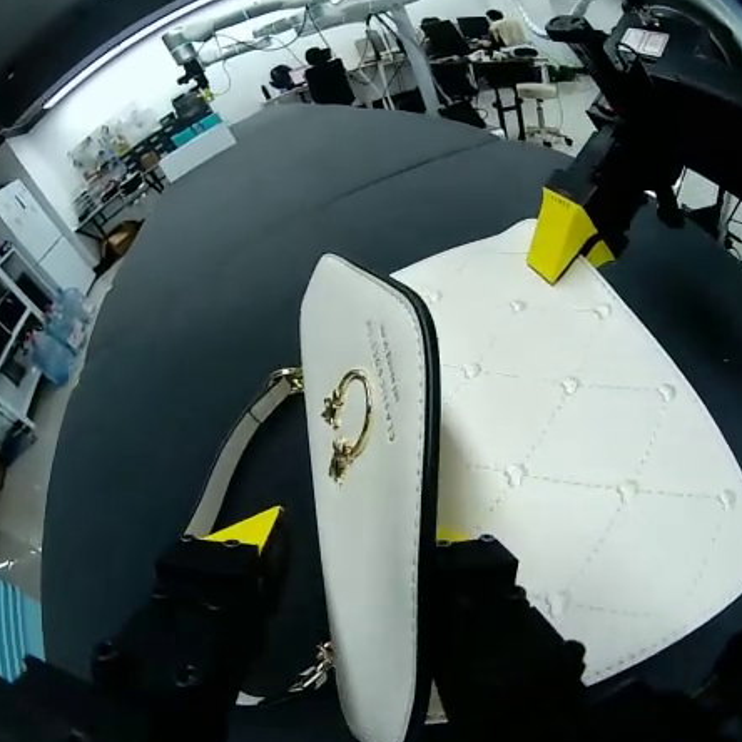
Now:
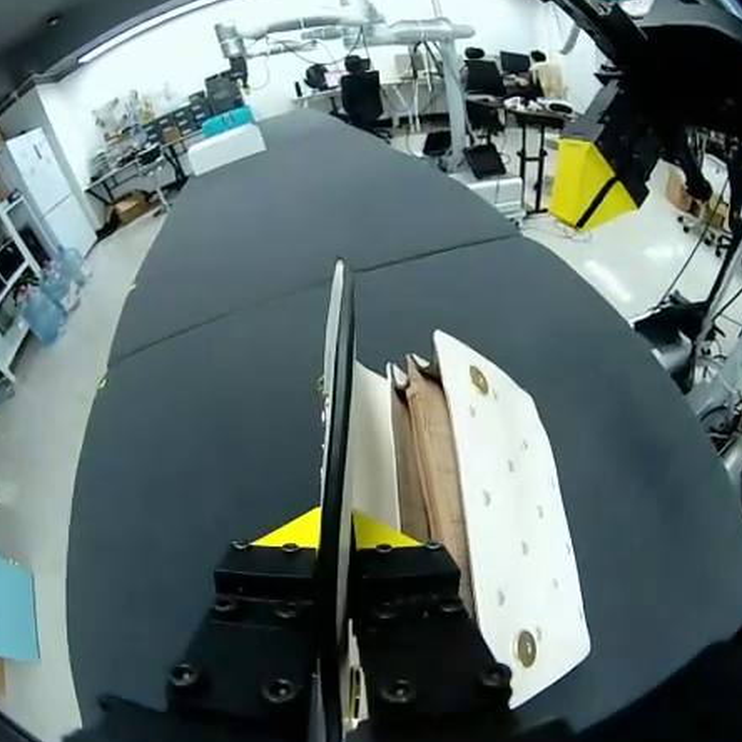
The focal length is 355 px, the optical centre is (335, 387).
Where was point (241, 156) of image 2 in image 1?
[213, 154]
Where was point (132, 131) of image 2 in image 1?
[111, 165]
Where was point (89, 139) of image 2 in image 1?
[69, 181]
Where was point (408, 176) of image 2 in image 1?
[377, 122]
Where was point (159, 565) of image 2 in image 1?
[119, 567]
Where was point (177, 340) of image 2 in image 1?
[146, 318]
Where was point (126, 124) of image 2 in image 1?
[103, 160]
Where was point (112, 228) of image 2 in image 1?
[109, 262]
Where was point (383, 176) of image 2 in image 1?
[351, 128]
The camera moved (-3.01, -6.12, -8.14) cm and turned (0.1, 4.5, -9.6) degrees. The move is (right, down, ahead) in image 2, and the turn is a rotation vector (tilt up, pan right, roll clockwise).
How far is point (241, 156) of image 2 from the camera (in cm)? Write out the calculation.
Same point in image 1: (213, 154)
Lens distortion: too large to triangulate
Estimated depth ≈ 114.3 cm
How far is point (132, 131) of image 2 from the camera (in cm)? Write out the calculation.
Same point in image 1: (111, 165)
Lens distortion: too large to triangulate
Estimated depth ≈ 342.6 cm
